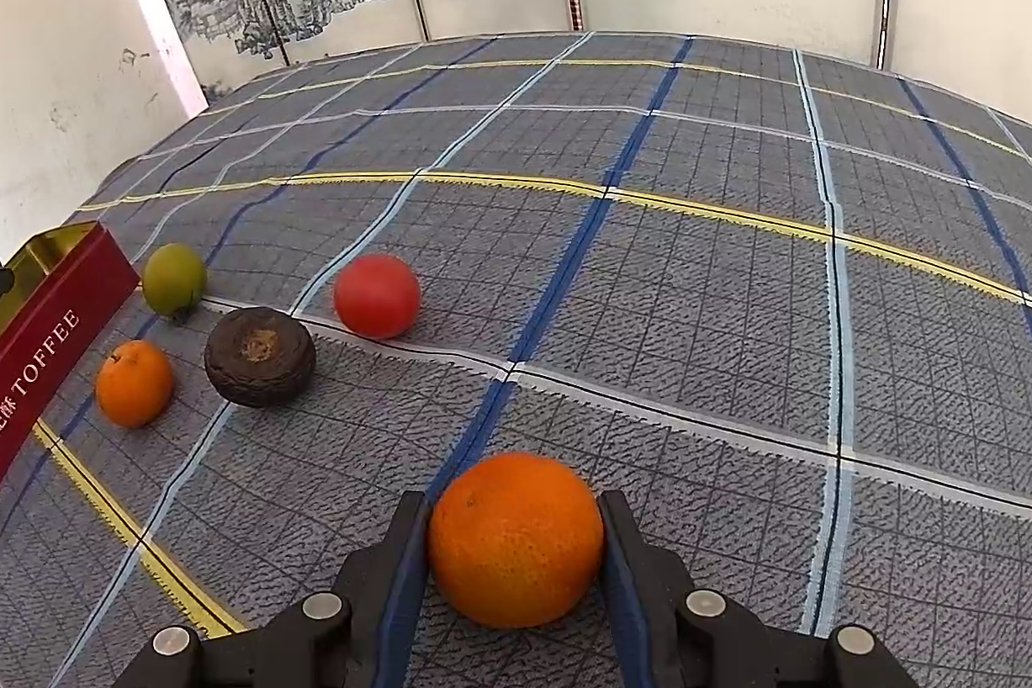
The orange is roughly 4 centimeters across.
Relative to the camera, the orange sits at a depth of 10 centimeters.
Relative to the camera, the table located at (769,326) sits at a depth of 16 centimeters.
